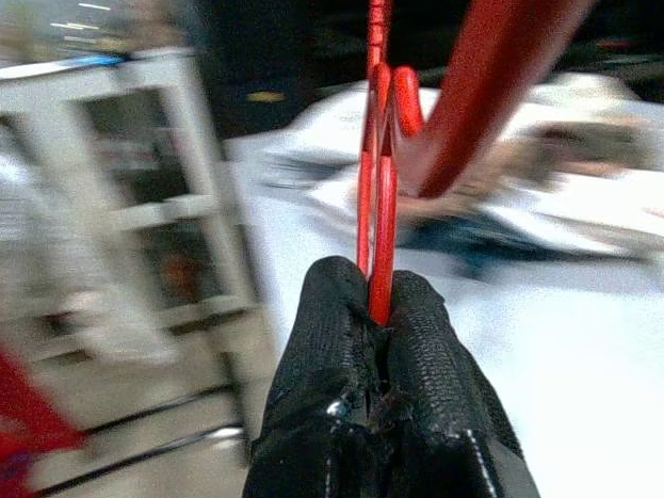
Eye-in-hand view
Input: what is distance of the point at (172, 127) to the camera
A rough figure will do.
Output: The depth is 108 cm.
Input: What's the depth of the point at (590, 413) in this frame? A rough figure will do.
Output: 25 cm.
Input: Is the separation between the point at (586, 386) and the camera under 10 cm? Reply YES or NO.
Output: NO
